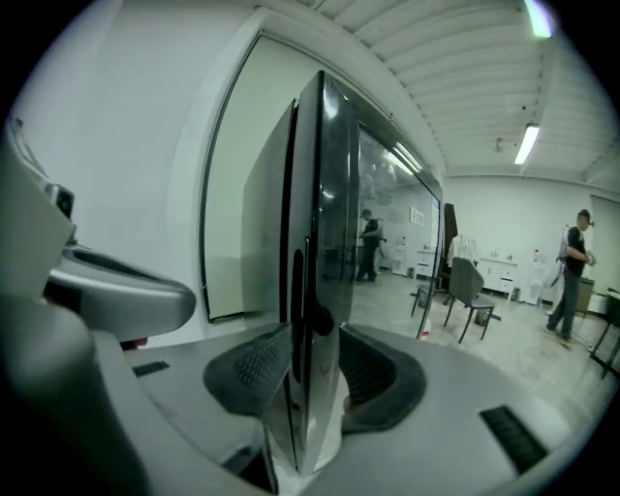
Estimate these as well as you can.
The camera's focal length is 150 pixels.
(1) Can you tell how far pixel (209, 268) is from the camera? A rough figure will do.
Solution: Around 611 mm.
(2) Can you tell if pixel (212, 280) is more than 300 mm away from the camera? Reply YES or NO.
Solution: YES.
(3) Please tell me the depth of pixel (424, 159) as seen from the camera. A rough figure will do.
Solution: Around 2175 mm.
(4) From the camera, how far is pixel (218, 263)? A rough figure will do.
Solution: Around 635 mm.
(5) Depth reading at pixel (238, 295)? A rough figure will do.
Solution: Around 702 mm.
